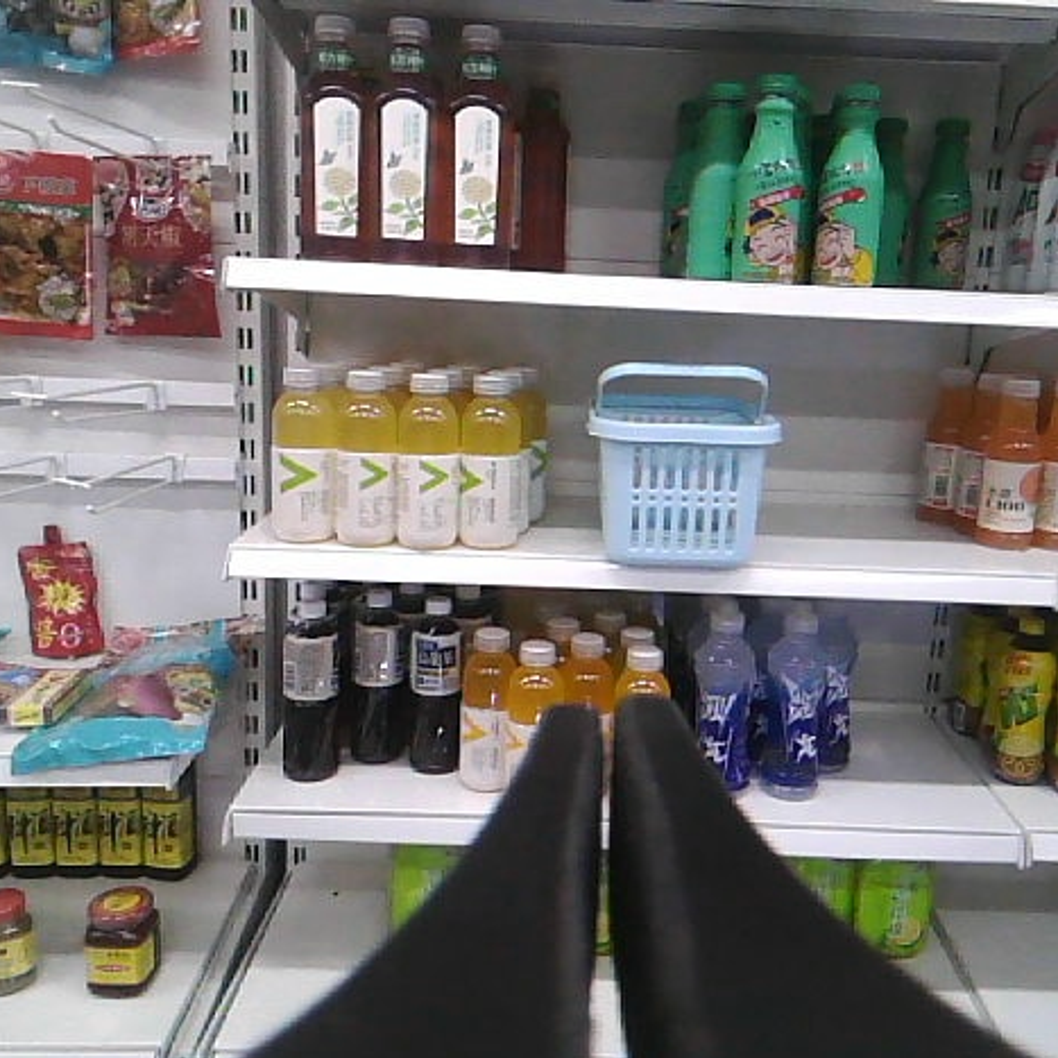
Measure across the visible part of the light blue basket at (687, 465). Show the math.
Actual size ≈ 16.5 cm
Edge pixels: (599, 465), (764, 465)
Size in pixels = 764 - 599 = 165 px
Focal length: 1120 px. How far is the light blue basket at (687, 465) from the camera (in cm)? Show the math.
Distance from the camera = focal length · actual size / size in pixels = 1120 · 16.5 / 165 = 112.0 cm
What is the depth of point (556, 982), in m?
0.069
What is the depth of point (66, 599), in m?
1.473
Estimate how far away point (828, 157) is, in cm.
116.1
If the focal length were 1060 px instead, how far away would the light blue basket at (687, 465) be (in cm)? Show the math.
Distance from the camera = focal length · actual size / size in pixels = 1060 · 16.5 / 165 = 106.0 cm
